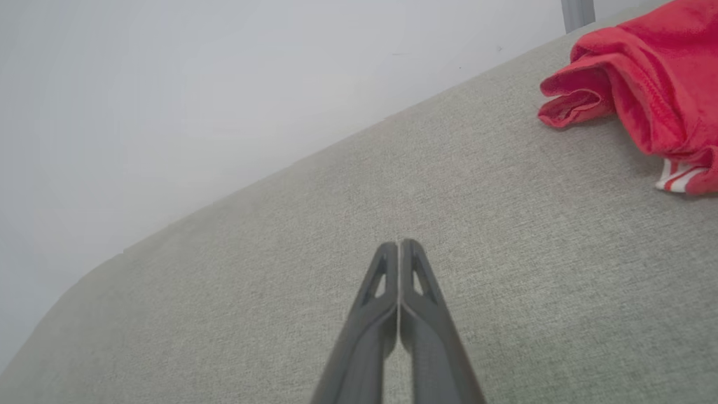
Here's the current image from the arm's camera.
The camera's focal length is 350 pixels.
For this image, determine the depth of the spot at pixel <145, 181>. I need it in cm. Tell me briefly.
Approximately 72.2 centimetres.
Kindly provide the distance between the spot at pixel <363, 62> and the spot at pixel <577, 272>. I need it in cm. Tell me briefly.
Around 50.2 centimetres, point to point.
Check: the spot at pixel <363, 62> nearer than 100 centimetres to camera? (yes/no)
Yes
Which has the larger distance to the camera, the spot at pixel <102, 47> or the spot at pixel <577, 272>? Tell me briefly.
It's the spot at pixel <102, 47>.
